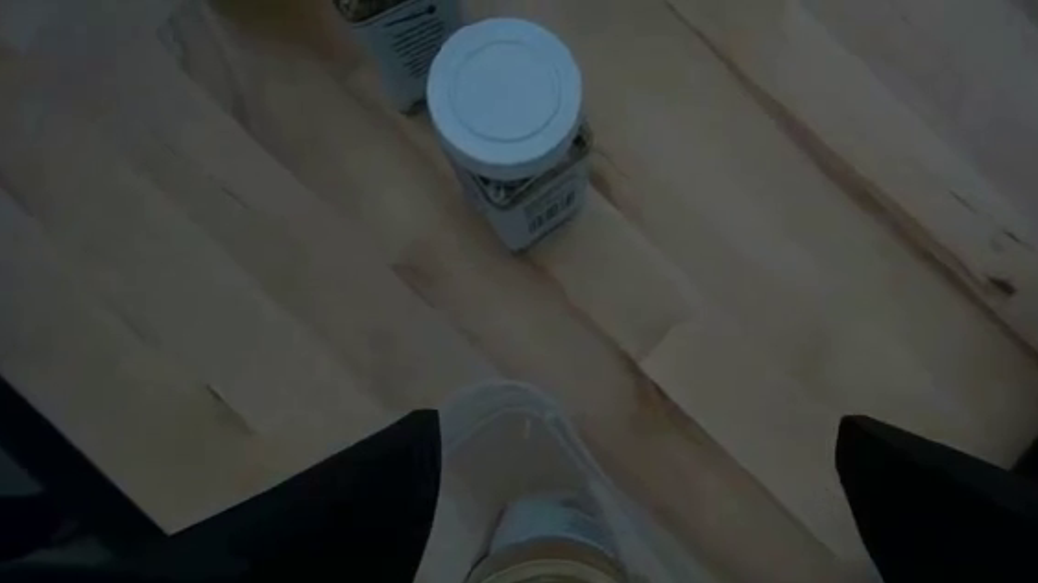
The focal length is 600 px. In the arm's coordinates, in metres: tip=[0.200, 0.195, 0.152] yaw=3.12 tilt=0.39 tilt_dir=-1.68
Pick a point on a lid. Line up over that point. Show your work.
Lid: pixel (505, 76)
Where the gripper would land: (604, 383)
Error right in the image ≈ -0.035 m
Error up in the image ≈ 0.094 m
Image right, in the arm's axes = (cos(yaw), sin(yaw)) = (cos(3.12), sin(3.12)) = (-1.000, 0.022)
Image up, in the arm's axes = (-sin(yaw), cos(yaw)) = (-0.022, -1.000)
Move = error right * image right + error up * image up = -0.035 * (-1.000, 0.022) + 0.094 * (-0.022, -1.000) = (0.033, -0.095) m
Goal = tip + move = (0.200, 0.195) + (0.033, -0.095) = (0.233, 0.100) m
Length of the move = sqrt(0.033^2 + (-0.095)^2) = 0.101 m
Lined up before the move (within 0.02 m)? 0.101 >= 0.02, so no
